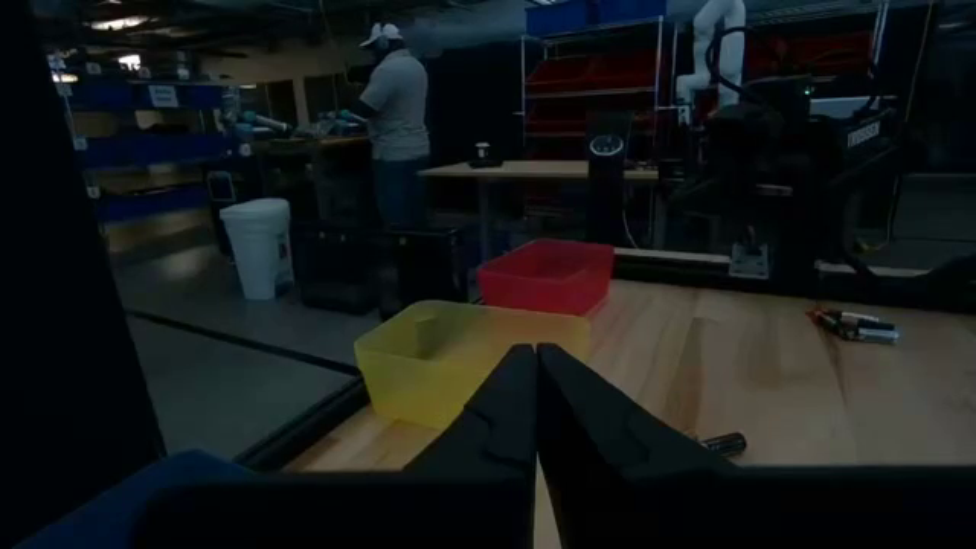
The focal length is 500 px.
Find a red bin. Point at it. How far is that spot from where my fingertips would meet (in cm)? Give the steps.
Where the fingertips would meet: at (537, 365), depth ≈ 11.0 cm
Red bin: at (526, 284), depth ≈ 61.4 cm
Ahead = object depth − fingertip depth = 61.4 − 11.0 = 50.4 cm
Right of the fingertips ≈ 3.3 cm
Down from the fingertips ≈ -1.3 cm
Distance = √(ahead² + right² + down²) = √(50.4² + 3.3² + (-1.3)²) = 50.5 cm
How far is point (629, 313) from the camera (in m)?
0.635
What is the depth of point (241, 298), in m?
3.235
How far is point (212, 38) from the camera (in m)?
4.140
